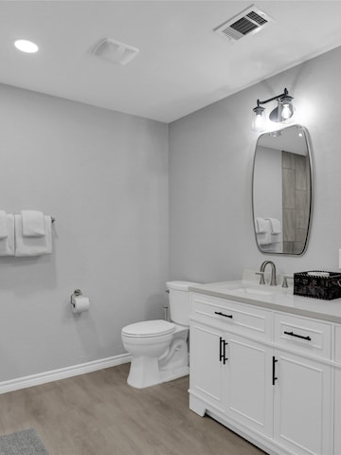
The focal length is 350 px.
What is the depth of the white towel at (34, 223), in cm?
282.0
